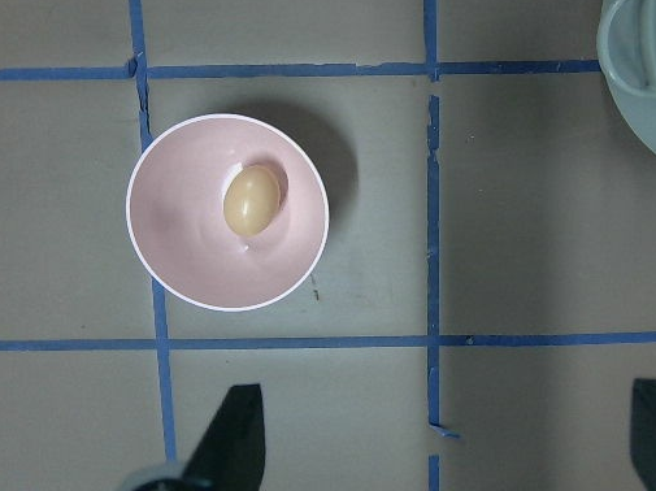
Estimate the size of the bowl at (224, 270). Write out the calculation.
Actual span ≈ 15.1 cm
Edge pixels: (126, 213), (328, 213)
Apparent span = 328 - 126 = 202 px
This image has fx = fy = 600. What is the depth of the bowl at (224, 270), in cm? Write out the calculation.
Depth = focal length × actual span / apparent span = 600 × 15.1 / 202 = 44.9 cm
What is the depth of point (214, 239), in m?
0.505
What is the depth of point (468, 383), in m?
0.536
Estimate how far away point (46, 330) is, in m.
0.526
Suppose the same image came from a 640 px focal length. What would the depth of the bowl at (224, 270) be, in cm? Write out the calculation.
Depth = focal length × actual span / apparent span = 640 × 15.1 / 202 = 47.8 cm
